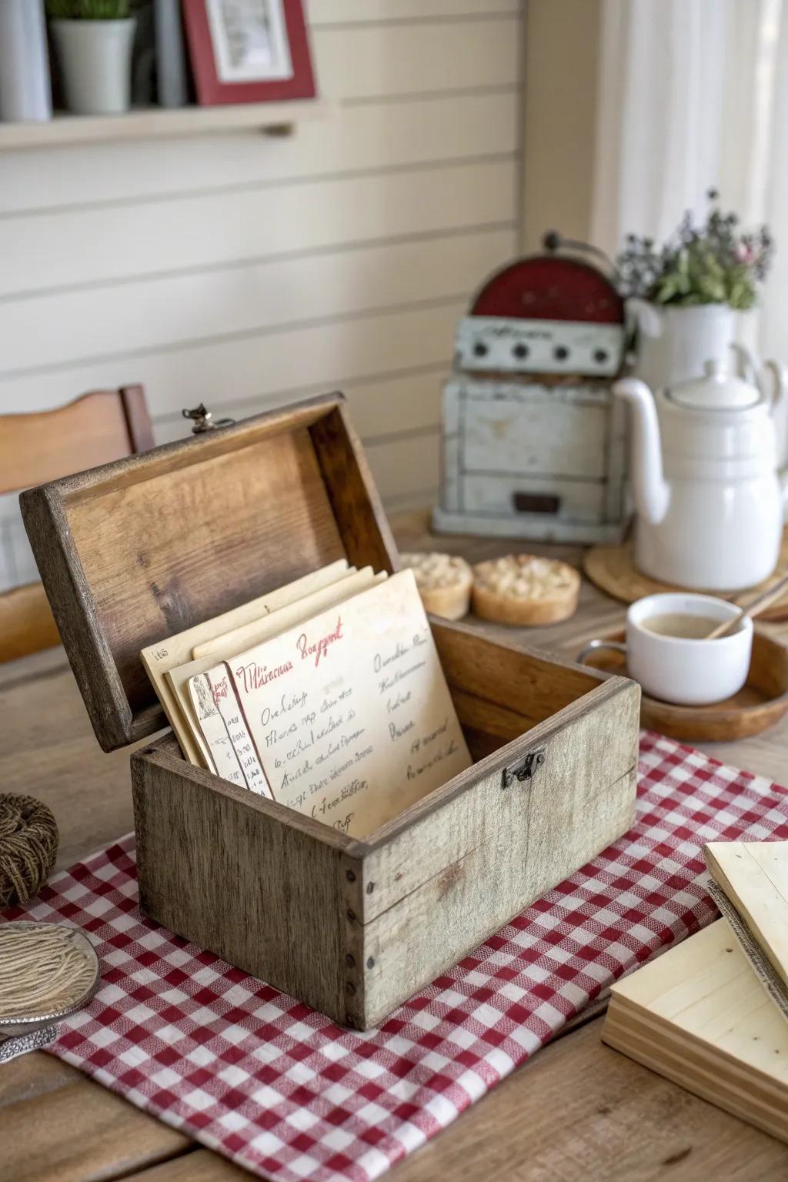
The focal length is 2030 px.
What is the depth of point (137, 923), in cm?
103.0
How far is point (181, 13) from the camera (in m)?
1.48
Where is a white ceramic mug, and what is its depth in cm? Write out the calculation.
Location: (683, 652)
Endpoints: (591, 641), (749, 662)
Size in the image = √((749 - 591)² + (662 - 641)²) = 159 px
True size ≈ 9.5 cm
Distance from the camera = focal length · true size / size in the image = 2030 · 9.5 / 159 = 121.3 cm
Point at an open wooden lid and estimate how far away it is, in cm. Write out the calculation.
Location: (194, 542)
Endpoints: (59, 628), (357, 443)
Size in the image = √((357 - 59)² + (628 - 443)²) = 351 px
True size ≈ 19.0 cm
Distance from the camera = focal length · true size / size in the image = 2030 · 19.0 / 351 = 109.9 cm
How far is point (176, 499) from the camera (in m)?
1.10
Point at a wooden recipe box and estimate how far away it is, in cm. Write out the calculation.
Location: (258, 844)
Endpoints: (101, 471), (494, 929)
Size in the image = √((494 - 101)² + (929 - 471)²) = 604 px
True size ≈ 30.5 cm
Distance from the camera = focal length · true size / size in the image = 2030 · 30.5 / 604 = 102.5 cm
